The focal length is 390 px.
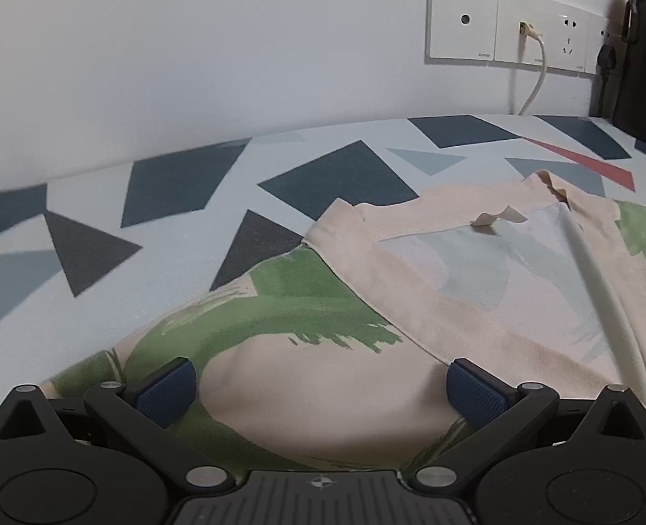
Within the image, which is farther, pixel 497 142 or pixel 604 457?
pixel 497 142

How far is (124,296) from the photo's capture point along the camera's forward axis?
0.636ft

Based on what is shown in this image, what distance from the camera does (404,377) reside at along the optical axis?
0.151 metres

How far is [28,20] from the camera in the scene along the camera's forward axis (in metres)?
0.221

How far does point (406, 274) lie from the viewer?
0.196 metres

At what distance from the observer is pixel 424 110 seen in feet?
1.277

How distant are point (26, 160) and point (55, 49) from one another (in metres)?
0.115

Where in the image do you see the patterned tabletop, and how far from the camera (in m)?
(161, 236), 0.233 m

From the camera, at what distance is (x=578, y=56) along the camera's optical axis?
38.0cm

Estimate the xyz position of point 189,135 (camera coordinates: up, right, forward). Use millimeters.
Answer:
(120, -125, 341)

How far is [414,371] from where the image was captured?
0.500 feet

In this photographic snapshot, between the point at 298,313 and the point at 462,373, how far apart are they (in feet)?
0.260

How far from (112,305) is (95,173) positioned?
19.0 cm

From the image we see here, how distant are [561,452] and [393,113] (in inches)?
14.89

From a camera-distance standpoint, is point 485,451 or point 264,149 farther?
point 264,149

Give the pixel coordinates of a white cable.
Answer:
(544, 64)

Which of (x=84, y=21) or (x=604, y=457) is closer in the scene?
(x=604, y=457)

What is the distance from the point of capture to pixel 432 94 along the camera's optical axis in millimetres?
381

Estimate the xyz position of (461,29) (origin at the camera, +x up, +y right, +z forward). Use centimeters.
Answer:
(24.2, 14.4, 33.8)
